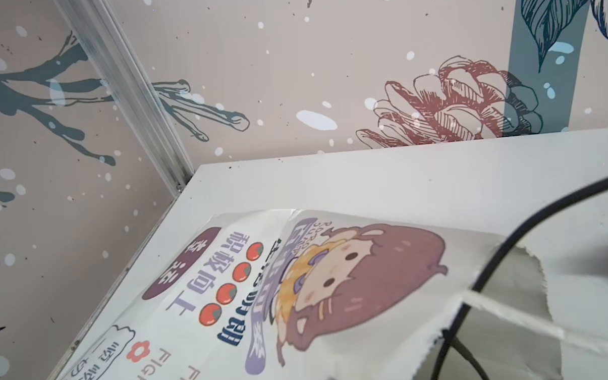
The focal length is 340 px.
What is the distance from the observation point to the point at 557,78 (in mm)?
433

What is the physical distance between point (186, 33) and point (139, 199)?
257 millimetres

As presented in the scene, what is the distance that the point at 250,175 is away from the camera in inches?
22.21

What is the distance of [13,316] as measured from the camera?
409mm

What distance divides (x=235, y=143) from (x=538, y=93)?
47.2 cm

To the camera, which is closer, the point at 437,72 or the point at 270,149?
the point at 437,72

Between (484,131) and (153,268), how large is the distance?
500 mm

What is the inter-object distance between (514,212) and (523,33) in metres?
0.218

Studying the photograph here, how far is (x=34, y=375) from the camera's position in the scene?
0.421 metres

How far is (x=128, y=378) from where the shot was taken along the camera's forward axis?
16.2 cm

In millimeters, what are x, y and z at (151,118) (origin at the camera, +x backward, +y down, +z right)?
(-590, -109, -246)

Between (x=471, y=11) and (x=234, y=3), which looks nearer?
(x=471, y=11)

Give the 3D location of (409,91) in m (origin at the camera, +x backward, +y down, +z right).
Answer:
(-0.489, -0.134, 0.156)

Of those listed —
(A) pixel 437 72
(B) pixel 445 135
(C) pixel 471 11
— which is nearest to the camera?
(C) pixel 471 11

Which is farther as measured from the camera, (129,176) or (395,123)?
(129,176)

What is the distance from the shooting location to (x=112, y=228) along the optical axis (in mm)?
536

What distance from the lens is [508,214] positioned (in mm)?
369

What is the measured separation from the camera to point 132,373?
0.538 feet

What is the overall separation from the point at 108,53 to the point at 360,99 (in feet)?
1.188

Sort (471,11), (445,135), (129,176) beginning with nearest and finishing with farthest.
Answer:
(471,11) < (445,135) < (129,176)

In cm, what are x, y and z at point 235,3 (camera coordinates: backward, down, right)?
(-47.5, -23.2, -8.8)

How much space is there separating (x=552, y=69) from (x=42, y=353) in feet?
2.374

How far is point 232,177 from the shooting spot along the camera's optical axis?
574mm
